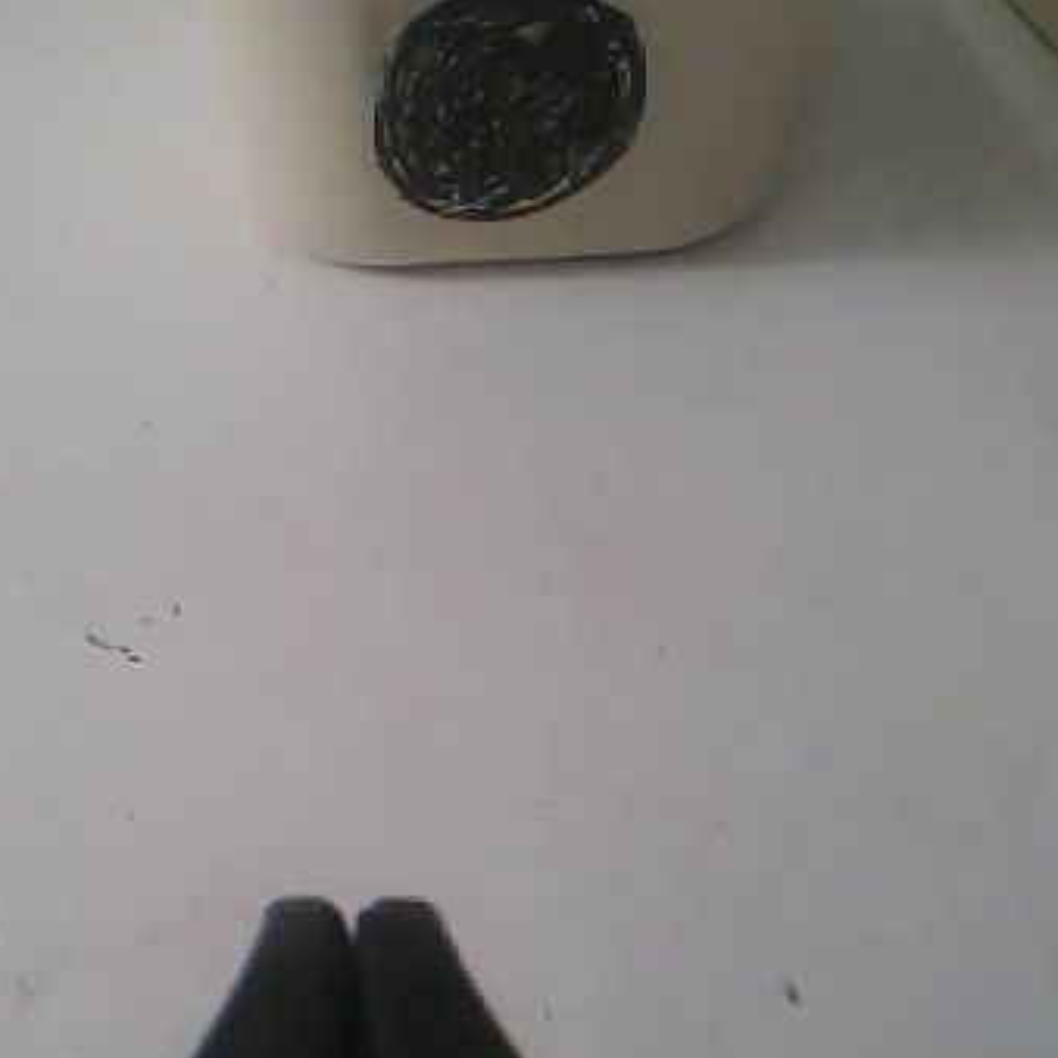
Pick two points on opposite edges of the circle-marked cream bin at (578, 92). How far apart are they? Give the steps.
Actual size: about 14.9 cm
Edge pixels: (226, 93), (797, 93)
Size in pixels = 797 - 226 = 571 px
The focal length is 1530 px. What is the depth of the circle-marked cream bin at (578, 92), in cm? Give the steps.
Distance from the camera = focal length * actual size / size in pixels = 1530 * 14.9 / 571 = 39.9 cm
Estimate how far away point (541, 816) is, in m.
0.286
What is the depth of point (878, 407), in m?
0.375
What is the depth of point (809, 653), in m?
0.315
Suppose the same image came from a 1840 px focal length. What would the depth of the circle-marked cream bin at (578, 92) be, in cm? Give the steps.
Distance from the camera = focal length * actual size / size in pixels = 1840 * 14.9 / 571 = 48.0 cm
